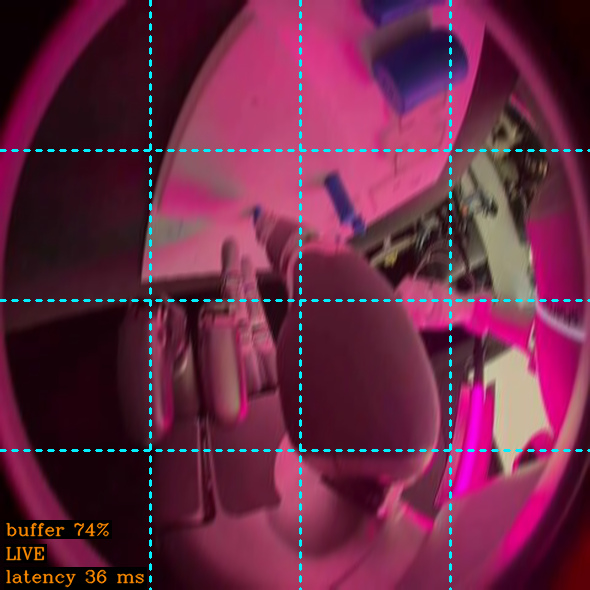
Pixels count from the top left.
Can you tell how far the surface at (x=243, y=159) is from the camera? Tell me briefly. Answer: Maybe 9.9 centimetres.
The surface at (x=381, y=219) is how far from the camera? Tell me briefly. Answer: 36.4 centimetres, roughly.
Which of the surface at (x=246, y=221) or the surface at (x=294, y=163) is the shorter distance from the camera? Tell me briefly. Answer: That's the surface at (x=294, y=163).
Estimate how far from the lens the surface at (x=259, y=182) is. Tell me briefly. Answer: 12.6 centimetres or so.
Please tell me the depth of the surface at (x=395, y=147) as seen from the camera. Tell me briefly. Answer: Estimated at 11.6 centimetres.
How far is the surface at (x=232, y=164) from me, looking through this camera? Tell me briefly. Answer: About 9.9 centimetres.
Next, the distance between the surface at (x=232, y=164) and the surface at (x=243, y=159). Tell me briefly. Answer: Somewhere around 0.9 centimetres.
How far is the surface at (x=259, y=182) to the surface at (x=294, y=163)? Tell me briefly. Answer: ~3.2 centimetres
